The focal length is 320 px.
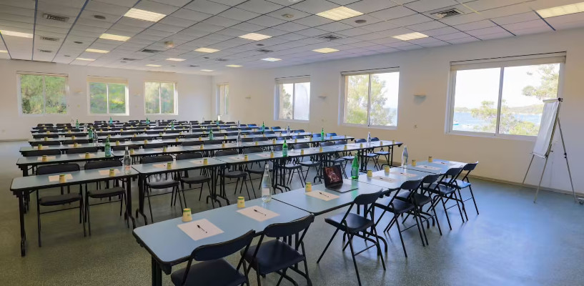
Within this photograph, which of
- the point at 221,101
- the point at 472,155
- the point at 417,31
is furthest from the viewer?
the point at 221,101

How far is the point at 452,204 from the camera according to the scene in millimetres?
5551

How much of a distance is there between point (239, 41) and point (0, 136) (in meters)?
12.0

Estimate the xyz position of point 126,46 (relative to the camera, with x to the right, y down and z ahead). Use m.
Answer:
(-4.79, -2.80, 9.36)

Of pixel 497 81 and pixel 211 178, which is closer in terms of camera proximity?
pixel 211 178

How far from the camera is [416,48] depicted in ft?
29.0

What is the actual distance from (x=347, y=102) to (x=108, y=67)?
11.5 m

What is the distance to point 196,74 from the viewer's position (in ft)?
59.4

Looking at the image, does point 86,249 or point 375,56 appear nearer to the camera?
point 86,249

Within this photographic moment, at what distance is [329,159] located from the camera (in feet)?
24.1

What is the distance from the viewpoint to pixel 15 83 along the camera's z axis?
43.9ft

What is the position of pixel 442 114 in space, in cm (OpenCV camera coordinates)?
(397, -76, 853)

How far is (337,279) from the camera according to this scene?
10.1 feet

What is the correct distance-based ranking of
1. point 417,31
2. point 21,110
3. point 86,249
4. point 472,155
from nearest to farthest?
point 86,249, point 417,31, point 472,155, point 21,110

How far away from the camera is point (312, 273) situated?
318 centimetres

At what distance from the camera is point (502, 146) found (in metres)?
7.52

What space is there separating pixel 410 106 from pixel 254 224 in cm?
787

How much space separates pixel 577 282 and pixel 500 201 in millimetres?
2894

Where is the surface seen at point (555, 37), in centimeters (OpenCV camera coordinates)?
(537, -215, 662)

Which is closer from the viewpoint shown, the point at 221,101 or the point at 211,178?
the point at 211,178

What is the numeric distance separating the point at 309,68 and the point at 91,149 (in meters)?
8.08

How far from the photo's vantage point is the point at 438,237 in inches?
165

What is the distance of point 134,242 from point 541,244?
4.95m
